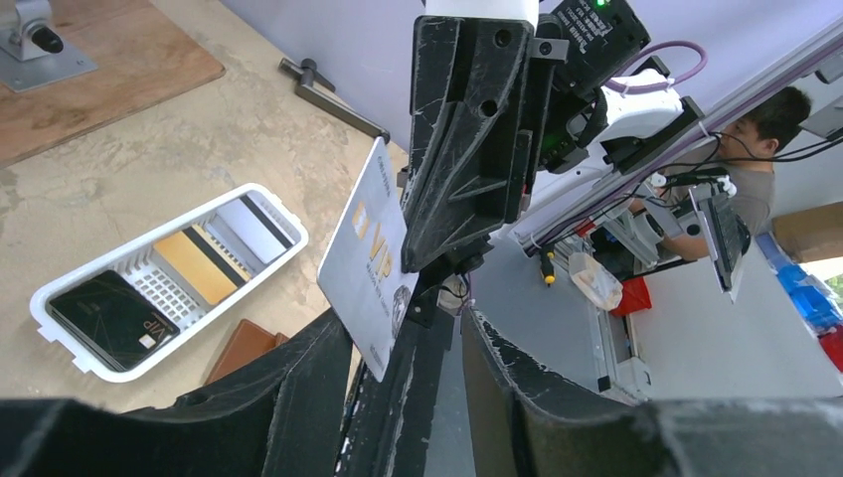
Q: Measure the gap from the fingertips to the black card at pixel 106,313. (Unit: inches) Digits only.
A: 13.9
